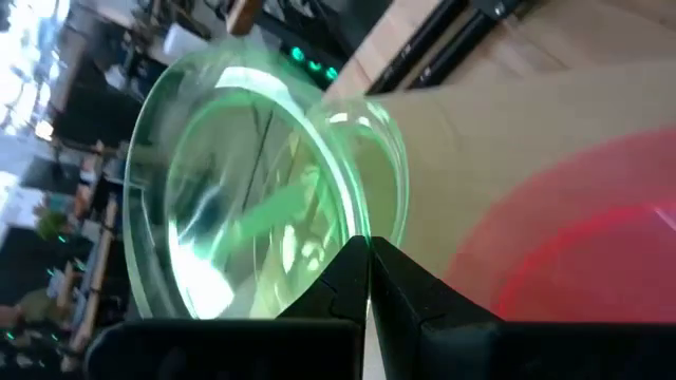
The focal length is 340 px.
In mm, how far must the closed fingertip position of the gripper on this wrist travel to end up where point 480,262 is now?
45

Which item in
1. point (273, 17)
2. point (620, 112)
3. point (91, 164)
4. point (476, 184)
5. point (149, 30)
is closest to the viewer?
point (620, 112)

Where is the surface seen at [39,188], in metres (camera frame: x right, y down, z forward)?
(-2.818, -0.041, 3.166)

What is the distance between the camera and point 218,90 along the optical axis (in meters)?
0.15

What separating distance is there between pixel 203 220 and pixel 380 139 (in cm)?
10.1

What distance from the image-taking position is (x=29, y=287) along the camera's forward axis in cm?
274.3

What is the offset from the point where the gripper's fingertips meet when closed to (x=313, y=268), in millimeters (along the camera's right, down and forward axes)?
(-21, 11, 24)

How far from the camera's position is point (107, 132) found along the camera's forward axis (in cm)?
400.0

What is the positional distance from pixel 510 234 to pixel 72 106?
16.283ft

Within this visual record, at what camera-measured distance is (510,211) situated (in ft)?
0.40

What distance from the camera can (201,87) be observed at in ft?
0.51

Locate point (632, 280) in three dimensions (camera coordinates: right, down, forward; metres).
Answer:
(0.085, 0.025, 0.098)

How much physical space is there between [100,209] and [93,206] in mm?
70

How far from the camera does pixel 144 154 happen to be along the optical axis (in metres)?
0.17

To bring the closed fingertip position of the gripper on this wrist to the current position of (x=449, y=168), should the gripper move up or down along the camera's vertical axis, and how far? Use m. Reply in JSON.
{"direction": "up", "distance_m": 0.030}

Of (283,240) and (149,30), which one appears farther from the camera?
(149,30)

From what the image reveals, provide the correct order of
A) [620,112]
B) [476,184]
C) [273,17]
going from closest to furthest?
[620,112], [476,184], [273,17]

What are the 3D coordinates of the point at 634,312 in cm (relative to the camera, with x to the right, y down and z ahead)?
(8.4, 3.4, 9.6)

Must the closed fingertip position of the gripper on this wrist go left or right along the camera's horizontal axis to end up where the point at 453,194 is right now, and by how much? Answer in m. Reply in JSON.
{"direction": "right", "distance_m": 0.040}

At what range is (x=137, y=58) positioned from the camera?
410.5 centimetres

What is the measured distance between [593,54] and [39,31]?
5083 millimetres

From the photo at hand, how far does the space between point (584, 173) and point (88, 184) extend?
4.20 metres

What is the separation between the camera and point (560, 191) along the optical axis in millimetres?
112

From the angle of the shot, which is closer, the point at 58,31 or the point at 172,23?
the point at 58,31

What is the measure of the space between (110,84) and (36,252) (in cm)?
211.3

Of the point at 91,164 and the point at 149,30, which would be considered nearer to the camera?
the point at 91,164

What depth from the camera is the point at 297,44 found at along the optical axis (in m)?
1.41
